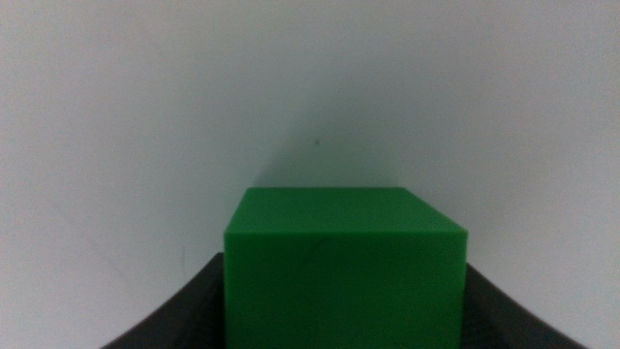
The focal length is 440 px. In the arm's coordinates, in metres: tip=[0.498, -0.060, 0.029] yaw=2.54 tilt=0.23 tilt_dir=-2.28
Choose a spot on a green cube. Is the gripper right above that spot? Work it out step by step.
Green cube: at (345, 267)
Spot straight below the gripper: (334, 290)
Gap right in the picture ≈ 0.001 m
Gap up in the picture ≈ 0.014 m
Picture right, in the arm's axes = (cos(yaw), sin(yaw)) = (cos(2.54), sin(2.54)) = (-0.824, 0.566)
Picture up, in the arm's axes = (-sin(yaw), cos(yaw)) = (-0.566, -0.824)
Move = gap right × picture right + gap up × picture up = 0.001 × (-0.824, 0.566) + 0.014 × (-0.566, -0.824) = (-0.009, -0.011) m
Goal = tip + move = (0.498, -0.060) + (-0.009, -0.011) = (0.489, -0.071) m
Distance to move = √((-0.009)² + (-0.011)²) = 0.014 m
Lined up (within 0.02 m)? 0.014 < 0.02, so yes
